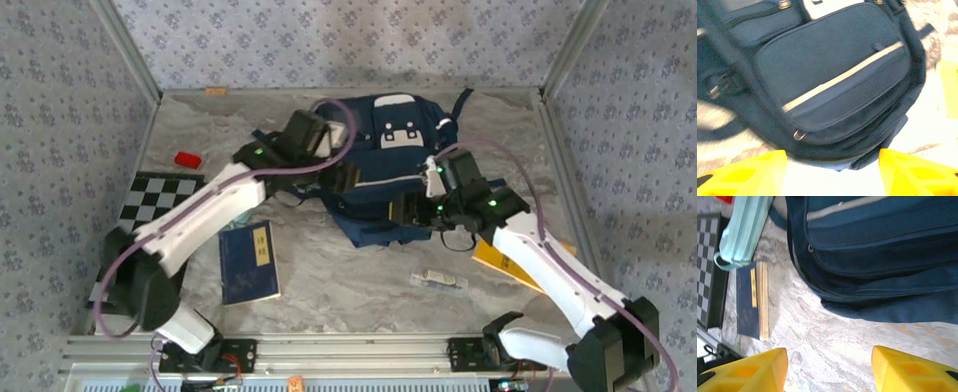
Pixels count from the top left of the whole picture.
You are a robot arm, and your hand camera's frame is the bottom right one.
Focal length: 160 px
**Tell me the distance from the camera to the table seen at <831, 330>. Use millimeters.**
287 millimeters

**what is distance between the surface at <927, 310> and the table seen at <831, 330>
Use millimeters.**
165 millimeters

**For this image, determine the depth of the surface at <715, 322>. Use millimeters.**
500 millimeters

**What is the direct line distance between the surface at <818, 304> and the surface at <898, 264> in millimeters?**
171 millimeters

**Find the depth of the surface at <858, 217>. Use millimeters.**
186 millimeters

